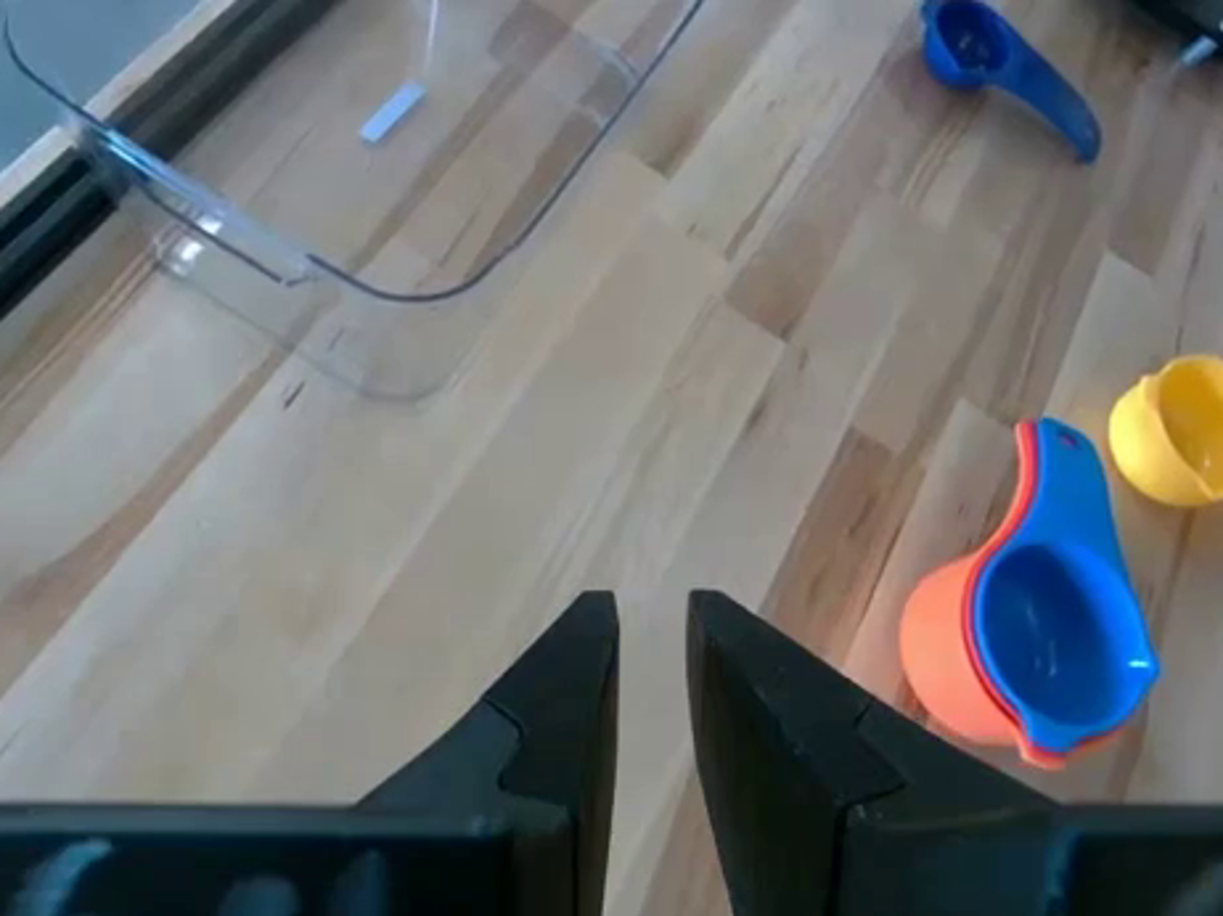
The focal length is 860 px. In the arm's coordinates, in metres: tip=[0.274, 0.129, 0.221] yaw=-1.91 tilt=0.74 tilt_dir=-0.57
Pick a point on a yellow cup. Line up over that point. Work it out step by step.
Yellow cup: pixel (1208, 448)
Where the gripper would land: (488, 751)
Error right in the image ≈ 0.353 m
Error up in the image ≈ 0.147 m
Image right, in the arm's axes = (cos(yaw), sin(yaw)) = (cos(-1.91), sin(-1.91)) = (-0.333, -0.943)
Image up, in the arm's axes = (-sin(yaw), cos(yaw)) = (0.943, -0.333)
Move = error right × image right + error up × image up = 0.353 × (-0.333, -0.943) + 0.147 × (0.943, -0.333) = (0.021, -0.382) m
New position = tip + move = (0.274, 0.129) + (0.021, -0.382) = (0.295, -0.253) m
Length of the move = √(0.021² + (-0.382)²) = 0.383 m
Already lined up (within 0.02 m)? 0.383 ≥ 0.02, so no
